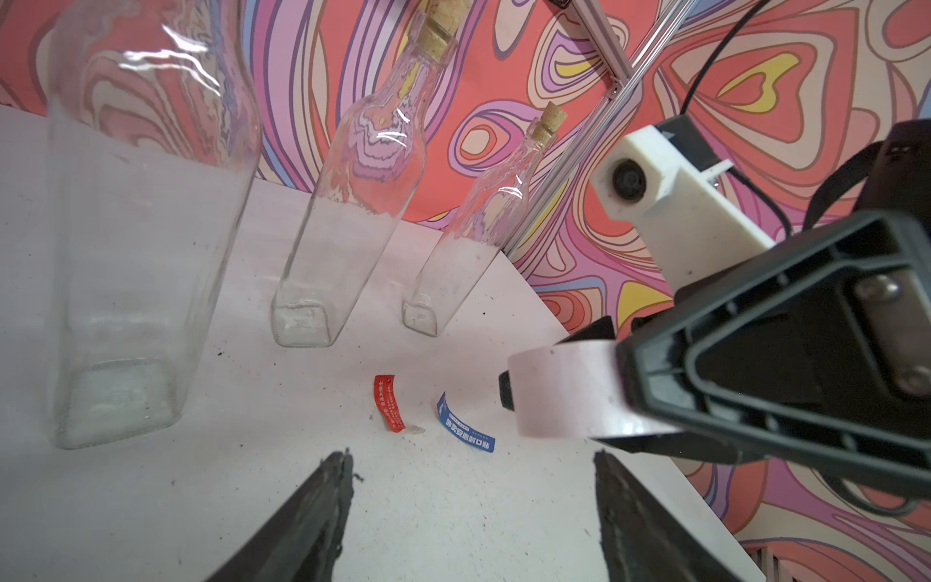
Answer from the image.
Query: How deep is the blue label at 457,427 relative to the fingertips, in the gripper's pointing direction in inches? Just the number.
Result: 6.8
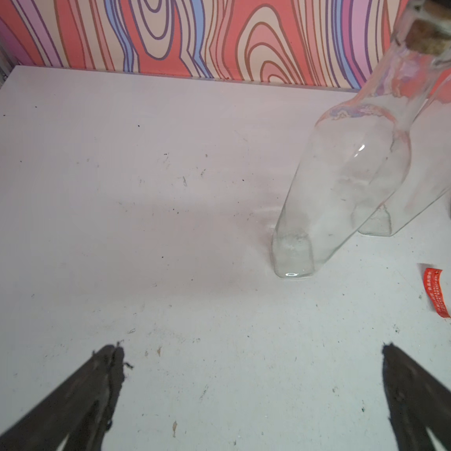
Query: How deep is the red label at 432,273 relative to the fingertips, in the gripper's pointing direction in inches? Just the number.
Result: 7.9
